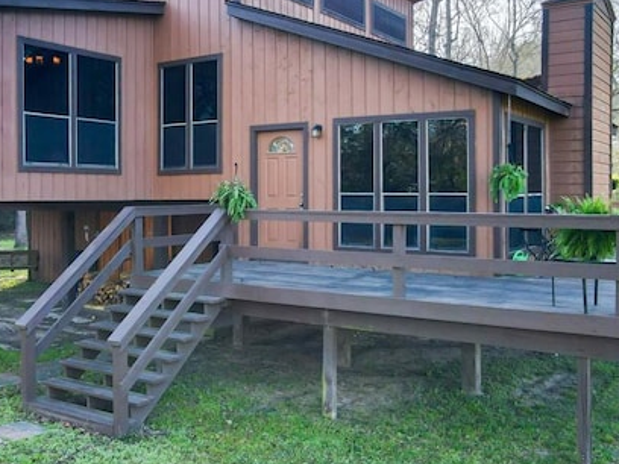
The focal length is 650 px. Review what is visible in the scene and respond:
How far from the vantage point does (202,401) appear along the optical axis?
640 centimetres

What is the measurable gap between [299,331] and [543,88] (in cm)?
537

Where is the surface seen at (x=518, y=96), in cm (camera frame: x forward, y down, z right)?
(764, -159, 242)

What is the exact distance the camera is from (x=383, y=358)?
8.39 metres

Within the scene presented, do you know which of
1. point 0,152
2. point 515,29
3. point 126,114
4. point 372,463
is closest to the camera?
point 372,463

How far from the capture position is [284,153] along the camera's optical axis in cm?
932

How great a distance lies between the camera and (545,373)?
8093 mm

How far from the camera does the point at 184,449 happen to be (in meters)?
5.15

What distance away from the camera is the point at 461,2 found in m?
23.3

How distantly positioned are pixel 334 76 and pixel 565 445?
17.4 feet

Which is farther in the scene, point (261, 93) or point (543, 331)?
point (261, 93)

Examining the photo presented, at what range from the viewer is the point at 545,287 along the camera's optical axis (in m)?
6.90

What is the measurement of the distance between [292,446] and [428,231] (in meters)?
3.76

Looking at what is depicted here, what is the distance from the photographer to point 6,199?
807cm

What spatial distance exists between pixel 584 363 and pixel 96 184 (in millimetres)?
7001

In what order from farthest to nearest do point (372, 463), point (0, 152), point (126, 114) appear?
point (126, 114) → point (0, 152) → point (372, 463)

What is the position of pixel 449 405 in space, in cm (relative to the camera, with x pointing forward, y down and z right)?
(660, 172, 138)

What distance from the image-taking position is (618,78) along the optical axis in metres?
22.1

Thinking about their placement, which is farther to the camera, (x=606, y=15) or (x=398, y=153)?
(x=606, y=15)

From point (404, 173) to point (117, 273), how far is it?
21.9ft

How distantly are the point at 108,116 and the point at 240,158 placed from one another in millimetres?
2115

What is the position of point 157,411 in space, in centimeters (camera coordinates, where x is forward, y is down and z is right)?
(605, 168, -143)

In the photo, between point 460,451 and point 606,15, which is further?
point 606,15
